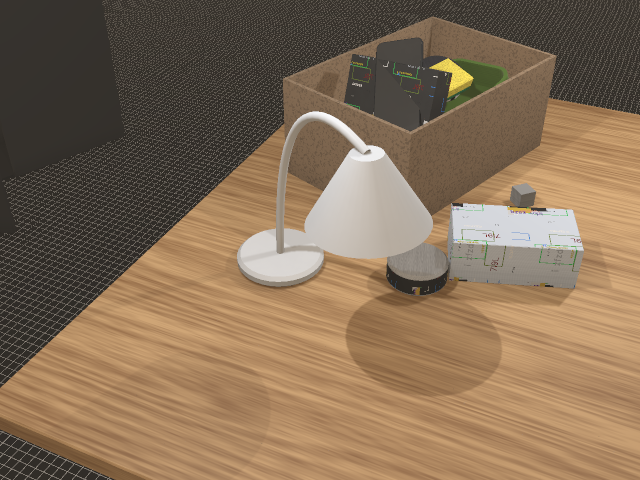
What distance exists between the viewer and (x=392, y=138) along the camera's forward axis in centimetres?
110.6

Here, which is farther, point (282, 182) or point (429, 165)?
point (429, 165)

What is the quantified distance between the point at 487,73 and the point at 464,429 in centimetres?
70.1

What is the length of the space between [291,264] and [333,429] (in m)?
0.284

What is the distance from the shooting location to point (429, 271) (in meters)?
1.048

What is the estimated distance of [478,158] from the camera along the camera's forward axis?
1.247m

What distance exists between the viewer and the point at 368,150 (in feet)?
2.832

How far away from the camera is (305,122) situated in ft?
3.041

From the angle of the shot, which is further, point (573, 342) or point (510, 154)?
point (510, 154)

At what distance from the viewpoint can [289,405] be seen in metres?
0.904

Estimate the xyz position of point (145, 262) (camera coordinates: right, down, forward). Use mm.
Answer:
(-252, 32, 1123)

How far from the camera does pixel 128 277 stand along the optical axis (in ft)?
3.593

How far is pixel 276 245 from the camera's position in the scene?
1.105 m

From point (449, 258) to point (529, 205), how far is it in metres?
0.217

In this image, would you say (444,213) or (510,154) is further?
(510,154)

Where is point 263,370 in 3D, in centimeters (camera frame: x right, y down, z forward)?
(-6.9, 15.9, 94.9)

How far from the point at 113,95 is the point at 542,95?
190.1 cm
